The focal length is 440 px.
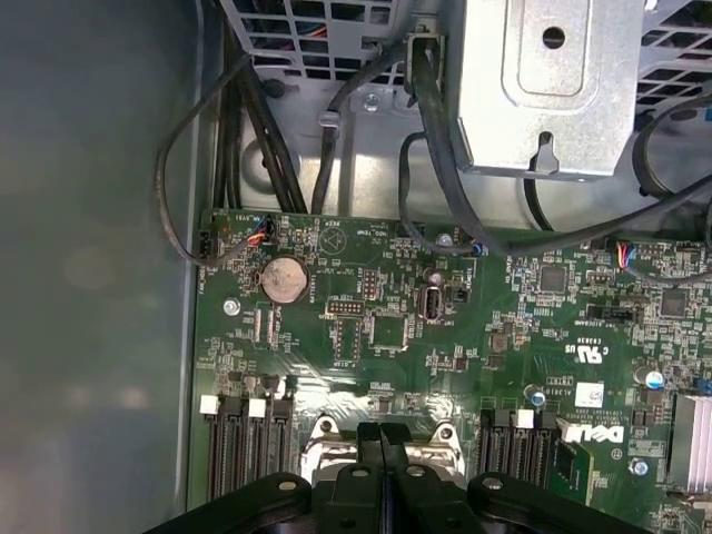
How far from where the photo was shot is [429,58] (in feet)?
0.452

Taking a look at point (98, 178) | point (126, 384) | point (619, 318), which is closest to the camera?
point (98, 178)

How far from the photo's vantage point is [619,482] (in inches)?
8.28

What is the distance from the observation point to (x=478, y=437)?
207 millimetres

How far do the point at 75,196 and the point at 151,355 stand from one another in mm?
75

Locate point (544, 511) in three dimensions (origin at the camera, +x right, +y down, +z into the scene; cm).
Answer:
(4.2, 5.2, 9.6)

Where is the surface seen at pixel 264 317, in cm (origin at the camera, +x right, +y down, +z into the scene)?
(-4.2, 2.0, 20.5)

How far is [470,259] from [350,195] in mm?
65

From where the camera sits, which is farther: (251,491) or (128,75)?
(128,75)

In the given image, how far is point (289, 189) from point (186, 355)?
91 millimetres

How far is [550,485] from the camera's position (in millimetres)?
202

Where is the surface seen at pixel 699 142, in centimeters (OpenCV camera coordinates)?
(17.3, -6.5, 21.8)

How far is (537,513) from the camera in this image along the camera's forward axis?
97 millimetres

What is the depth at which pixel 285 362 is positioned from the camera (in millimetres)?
206

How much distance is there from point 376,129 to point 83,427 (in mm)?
171

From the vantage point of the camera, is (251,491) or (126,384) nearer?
(251,491)

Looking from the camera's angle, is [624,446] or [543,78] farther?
[624,446]

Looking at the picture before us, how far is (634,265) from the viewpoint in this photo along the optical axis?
0.206 metres

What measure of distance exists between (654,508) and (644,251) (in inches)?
4.91

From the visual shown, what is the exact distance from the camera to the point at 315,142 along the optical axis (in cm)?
21.7

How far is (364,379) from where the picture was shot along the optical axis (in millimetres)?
207

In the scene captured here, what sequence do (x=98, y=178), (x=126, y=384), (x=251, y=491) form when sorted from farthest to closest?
(x=126, y=384) > (x=98, y=178) > (x=251, y=491)

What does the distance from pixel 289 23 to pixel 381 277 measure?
4.30 inches
